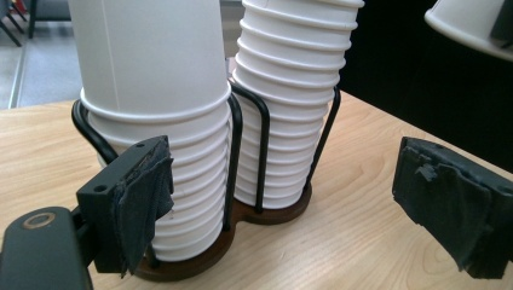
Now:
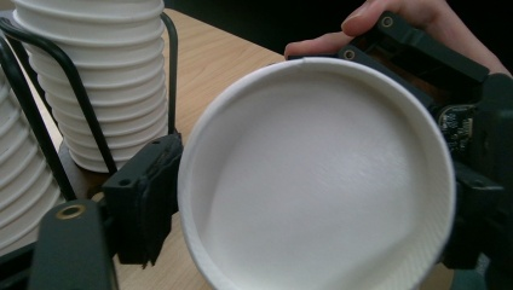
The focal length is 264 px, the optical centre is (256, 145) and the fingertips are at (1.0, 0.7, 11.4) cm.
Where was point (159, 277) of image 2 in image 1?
out of view
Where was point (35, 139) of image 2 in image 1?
[227, 168]
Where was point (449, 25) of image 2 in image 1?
out of view
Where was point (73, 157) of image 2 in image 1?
[235, 188]
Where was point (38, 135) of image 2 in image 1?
[232, 166]
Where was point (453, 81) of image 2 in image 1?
out of view
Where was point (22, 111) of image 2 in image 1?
[230, 147]
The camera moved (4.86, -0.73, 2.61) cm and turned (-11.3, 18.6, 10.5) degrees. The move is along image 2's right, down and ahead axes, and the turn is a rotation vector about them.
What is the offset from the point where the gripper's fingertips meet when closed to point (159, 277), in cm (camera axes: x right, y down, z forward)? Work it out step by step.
Match in image 1: out of view, so can't triangulate
Depth ≈ 18.4 cm
Right of the camera ≈ -6.9 cm
Down from the camera ≈ 9.3 cm
From the fingertips = (right, down, depth) - fingertips = (-6.9, 9.3, 18.4) - (1.0, 0.7, 11.4) = (-7.9, 8.6, 7.0) cm
Would closing now pinch that exact spot? no
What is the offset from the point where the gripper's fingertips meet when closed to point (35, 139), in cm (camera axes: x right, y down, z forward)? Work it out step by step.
Match in image 1: (227, 168)
Lens distortion: small
With the camera's turn undone = (227, 168) rotated by (11.3, -18.6, -10.5) degrees = (134, 129)
Shift in x = 134 - 35 = 99 px
Pixels from centre = 134 - 256 = -122 px
Depth = (focal length · move right - pixels from centre · move ahead) / shift = (264 · 4.86 - (-122) · 2.61) / 99 = (1283.04 - (-318.42)) / 99 = 1601.46 / 99 = 16.2 cm
Right of the camera ≈ -13.7 cm
Down from the camera ≈ -0.3 cm
From the fingertips = (right, down, depth) - fingertips = (-13.7, -0.3, 16.2) - (1.0, 0.7, 11.4) = (-14.7, -1.0, 4.8) cm
Would closing now pinch that exact spot? no
